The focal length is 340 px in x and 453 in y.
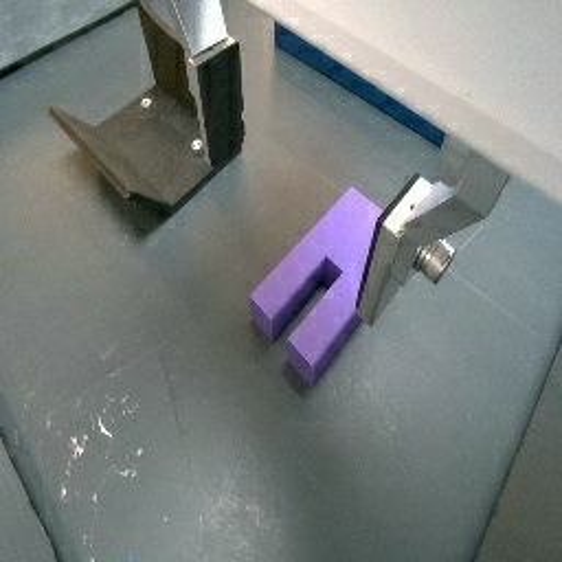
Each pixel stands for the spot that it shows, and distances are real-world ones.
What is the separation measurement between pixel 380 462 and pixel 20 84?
0.45m

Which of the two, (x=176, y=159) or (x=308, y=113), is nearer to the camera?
(x=176, y=159)

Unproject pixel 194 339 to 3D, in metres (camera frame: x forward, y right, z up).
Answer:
(0.221, -0.052, -0.028)

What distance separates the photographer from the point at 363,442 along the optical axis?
188 mm

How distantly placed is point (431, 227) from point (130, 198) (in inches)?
7.86

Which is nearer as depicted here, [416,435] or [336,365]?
[416,435]

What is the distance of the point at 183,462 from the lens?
0.613 feet

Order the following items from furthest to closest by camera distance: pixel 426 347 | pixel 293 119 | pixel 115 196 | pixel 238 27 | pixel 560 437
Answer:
1. pixel 238 27
2. pixel 293 119
3. pixel 115 196
4. pixel 426 347
5. pixel 560 437

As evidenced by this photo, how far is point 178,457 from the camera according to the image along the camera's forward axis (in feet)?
0.62

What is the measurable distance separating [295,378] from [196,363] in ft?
0.20

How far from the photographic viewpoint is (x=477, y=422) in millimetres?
190

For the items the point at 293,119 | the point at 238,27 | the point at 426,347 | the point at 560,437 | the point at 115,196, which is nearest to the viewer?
the point at 560,437

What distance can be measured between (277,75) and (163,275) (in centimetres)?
21.0

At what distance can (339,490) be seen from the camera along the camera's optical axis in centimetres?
17.7

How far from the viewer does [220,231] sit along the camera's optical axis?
0.856 ft

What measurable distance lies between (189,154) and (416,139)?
0.649 ft

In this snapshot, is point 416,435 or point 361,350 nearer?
point 416,435

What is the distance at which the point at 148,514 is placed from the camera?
17.6cm

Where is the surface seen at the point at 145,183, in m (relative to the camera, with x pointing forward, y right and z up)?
(0.269, -0.101, 0.058)

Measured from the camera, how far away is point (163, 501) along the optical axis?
0.586ft

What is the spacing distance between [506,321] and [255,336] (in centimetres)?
16.0

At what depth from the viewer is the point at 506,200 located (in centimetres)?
26.3

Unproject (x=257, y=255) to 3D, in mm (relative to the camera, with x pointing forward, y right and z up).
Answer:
(249, -12, 14)
